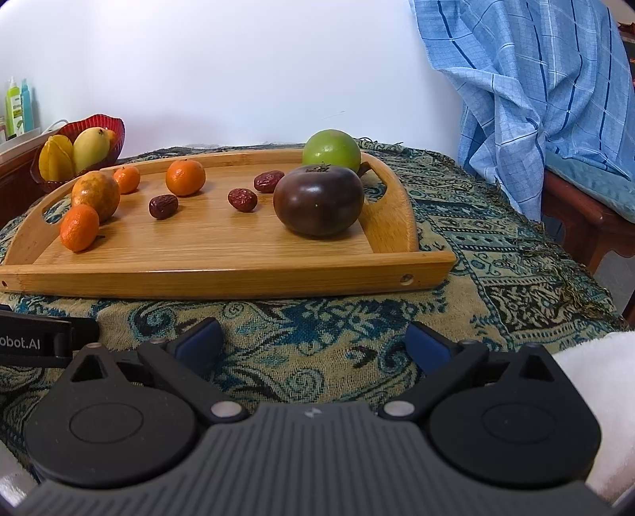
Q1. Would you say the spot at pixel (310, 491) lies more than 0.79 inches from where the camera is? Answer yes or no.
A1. Yes

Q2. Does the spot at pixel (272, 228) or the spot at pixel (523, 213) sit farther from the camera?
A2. spot at pixel (523, 213)

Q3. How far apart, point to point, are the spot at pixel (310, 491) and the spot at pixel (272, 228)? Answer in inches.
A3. 7.9

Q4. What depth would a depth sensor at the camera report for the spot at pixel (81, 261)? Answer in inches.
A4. 7.2

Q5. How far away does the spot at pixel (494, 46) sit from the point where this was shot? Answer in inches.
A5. 16.1

